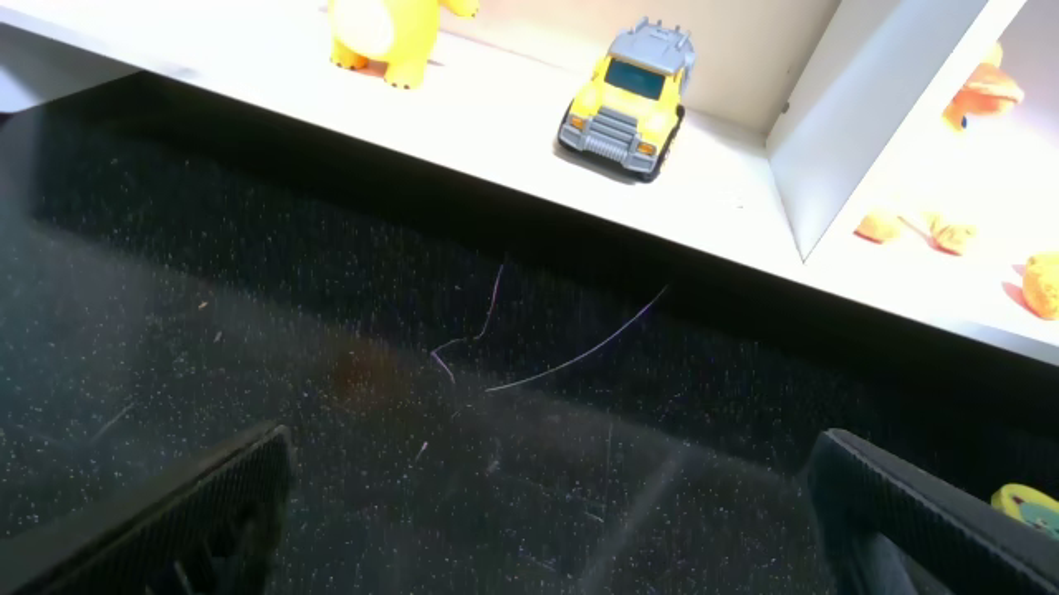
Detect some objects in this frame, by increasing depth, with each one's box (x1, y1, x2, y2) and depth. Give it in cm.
white shelf: [768, 0, 1026, 258]; 27.3 cm
yellow toy figure: [855, 43, 1024, 255]; 29.7 cm
small orange toy: [1023, 253, 1059, 321]; 30.0 cm
yellow toy truck: [558, 18, 695, 182]; 30.3 cm
white shelf: [0, 0, 801, 276]; 34.3 cm

